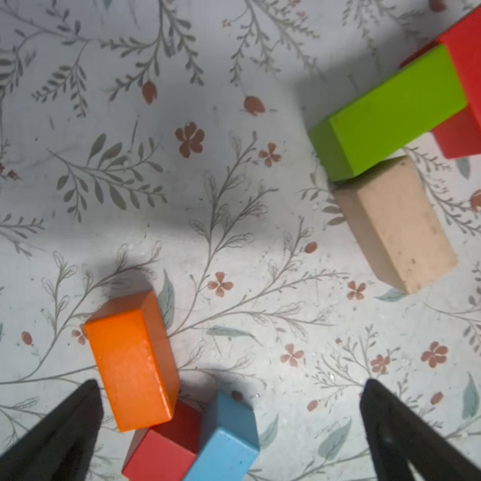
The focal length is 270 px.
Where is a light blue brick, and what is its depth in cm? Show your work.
Location: (228, 453)
Endpoints: (200, 436), (258, 453)
Size in pixels = sqrt((258 - 200)^2 + (453 - 436)^2) = 60 px
Actual size: about 3.3 cm
Depth = focal length * actual size / size in pixels = 270 * 3.3 / 60 = 14.8 cm
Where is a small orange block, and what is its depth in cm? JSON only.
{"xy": [124, 328], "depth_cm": 13.4}
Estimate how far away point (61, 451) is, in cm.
7.3
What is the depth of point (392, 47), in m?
0.147
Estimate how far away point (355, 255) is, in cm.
16.1
